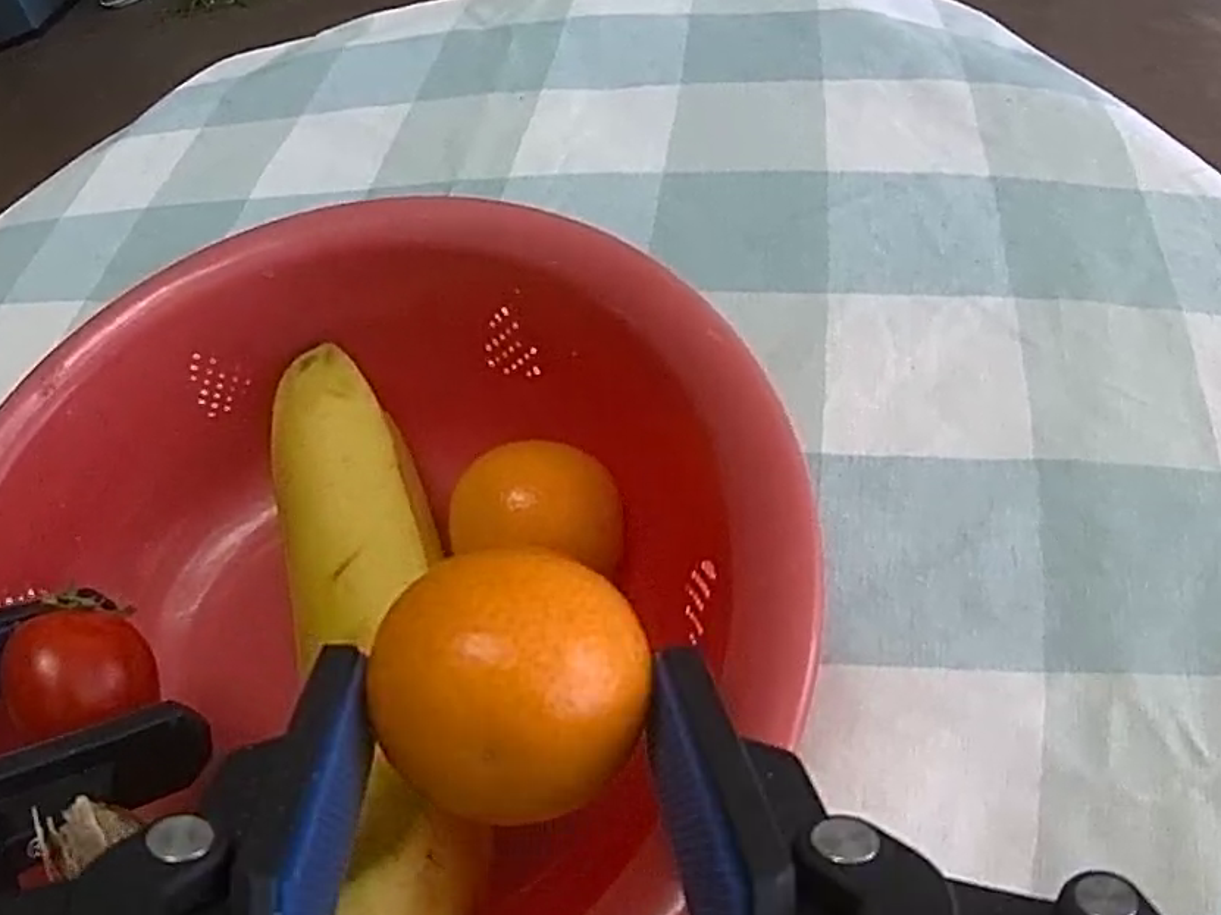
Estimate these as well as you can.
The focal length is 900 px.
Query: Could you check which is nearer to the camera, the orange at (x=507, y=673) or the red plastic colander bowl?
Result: The orange
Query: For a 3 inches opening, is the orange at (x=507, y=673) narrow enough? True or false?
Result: True
